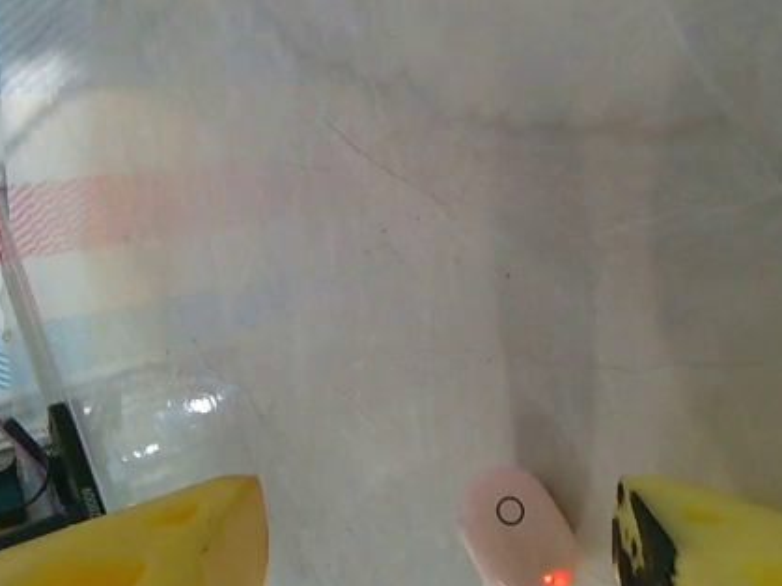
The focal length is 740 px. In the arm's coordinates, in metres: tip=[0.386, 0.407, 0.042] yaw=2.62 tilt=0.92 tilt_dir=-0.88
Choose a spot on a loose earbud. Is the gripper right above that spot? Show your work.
Loose earbud: pixel (514, 534)
Going straight down, the gripper lands at: (575, 452)
Error right in the image ≈ -0.003 m
Error up in the image ≈ -0.011 m
Image right, in the arm's axes = (cos(yaw), sin(yaw)) = (cos(2.62), sin(2.62)) = (-0.867, 0.498)
Image up, in the arm's axes = (-sin(yaw), cos(yaw)) = (-0.498, -0.867)
Move = error right × image right + error up × image up = -0.003 × (-0.867, 0.498) + (-0.011) × (-0.498, -0.867) = (0.008, 0.008) m
Goal = tip + move = (0.386, 0.407) + (0.008, 0.008) = (0.394, 0.415) m
Distance to move = √(0.008² + 0.008²) = 0.011 m
Lined up (within 0.02 m)? 0.011 < 0.02, so yes
